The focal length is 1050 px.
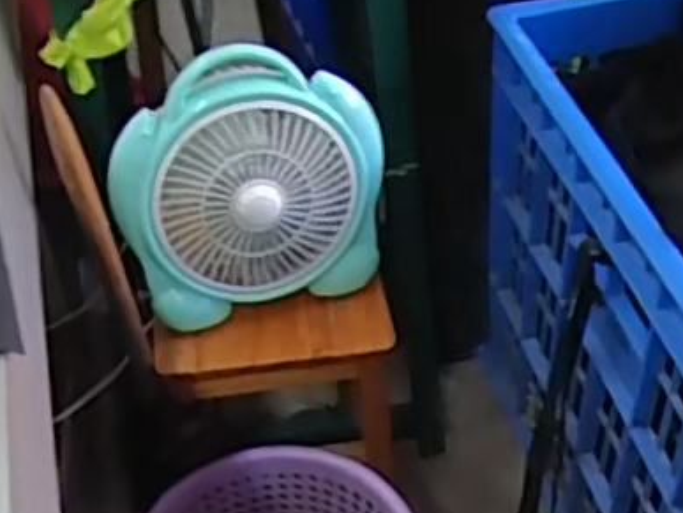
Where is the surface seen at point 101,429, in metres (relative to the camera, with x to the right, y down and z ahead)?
(-0.235, 0.169, 1.014)

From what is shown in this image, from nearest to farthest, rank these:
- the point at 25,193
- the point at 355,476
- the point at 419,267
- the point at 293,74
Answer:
the point at 25,193
the point at 293,74
the point at 355,476
the point at 419,267

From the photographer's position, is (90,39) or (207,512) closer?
(90,39)

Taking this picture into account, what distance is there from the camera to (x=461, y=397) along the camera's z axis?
4.649ft

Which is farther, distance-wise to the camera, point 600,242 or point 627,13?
point 627,13

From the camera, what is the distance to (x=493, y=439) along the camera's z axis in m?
1.35

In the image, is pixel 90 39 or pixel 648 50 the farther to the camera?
pixel 648 50

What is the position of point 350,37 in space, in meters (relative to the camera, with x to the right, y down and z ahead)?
(0.011, -0.293, 1.441)

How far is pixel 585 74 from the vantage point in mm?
1043

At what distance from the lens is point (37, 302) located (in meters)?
0.77

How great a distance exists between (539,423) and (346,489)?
0.856 feet

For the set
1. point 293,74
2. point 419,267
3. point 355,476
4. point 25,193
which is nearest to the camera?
point 25,193

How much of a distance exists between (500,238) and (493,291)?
98 millimetres

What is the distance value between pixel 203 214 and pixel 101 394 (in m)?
0.21

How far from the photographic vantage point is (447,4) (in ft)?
3.37

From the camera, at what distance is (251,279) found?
977 mm

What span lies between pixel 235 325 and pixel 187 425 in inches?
5.53

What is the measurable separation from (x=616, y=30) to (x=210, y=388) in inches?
20.94

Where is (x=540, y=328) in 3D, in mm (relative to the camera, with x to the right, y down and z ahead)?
(214, 78, 1142)

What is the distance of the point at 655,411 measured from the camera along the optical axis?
0.88 m

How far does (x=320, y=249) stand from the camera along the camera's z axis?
965 mm

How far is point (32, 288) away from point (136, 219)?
16.3 centimetres

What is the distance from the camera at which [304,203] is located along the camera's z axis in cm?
93.6
